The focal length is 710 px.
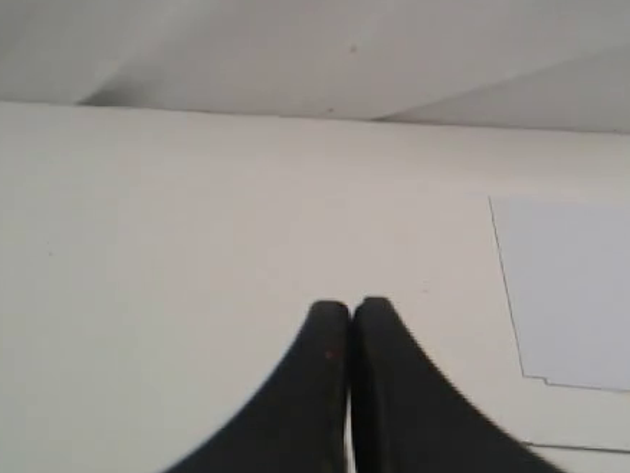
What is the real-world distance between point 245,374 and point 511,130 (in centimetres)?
41.7

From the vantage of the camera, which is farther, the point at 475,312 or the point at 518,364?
the point at 475,312

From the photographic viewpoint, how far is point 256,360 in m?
0.408

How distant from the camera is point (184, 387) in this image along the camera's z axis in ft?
1.280

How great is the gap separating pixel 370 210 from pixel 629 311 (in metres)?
0.198

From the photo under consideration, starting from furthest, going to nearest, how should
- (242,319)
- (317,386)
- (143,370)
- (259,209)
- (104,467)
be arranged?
(259,209), (242,319), (143,370), (104,467), (317,386)

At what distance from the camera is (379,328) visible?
0.342 feet

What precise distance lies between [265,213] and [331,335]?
44.4cm

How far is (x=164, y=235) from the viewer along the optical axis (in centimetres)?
51.2

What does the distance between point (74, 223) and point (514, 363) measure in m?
0.320

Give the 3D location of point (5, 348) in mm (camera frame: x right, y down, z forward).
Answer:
(-173, 62, 412)

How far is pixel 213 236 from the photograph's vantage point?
1.686 ft

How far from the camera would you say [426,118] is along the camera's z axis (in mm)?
700

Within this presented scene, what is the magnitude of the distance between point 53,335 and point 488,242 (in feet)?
0.978

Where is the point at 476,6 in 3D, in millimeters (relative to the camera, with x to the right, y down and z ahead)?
(147, -209, 627)

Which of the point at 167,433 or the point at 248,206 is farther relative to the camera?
the point at 248,206

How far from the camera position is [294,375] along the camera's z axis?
9.0 centimetres

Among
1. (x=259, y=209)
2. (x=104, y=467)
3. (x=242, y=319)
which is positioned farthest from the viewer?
(x=259, y=209)

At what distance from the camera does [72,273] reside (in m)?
0.471

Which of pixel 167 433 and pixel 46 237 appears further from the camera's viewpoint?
pixel 46 237

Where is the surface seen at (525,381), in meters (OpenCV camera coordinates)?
(0.118, 0.081, 0.399)

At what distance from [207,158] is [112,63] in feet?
0.510

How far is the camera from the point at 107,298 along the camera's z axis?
451 millimetres
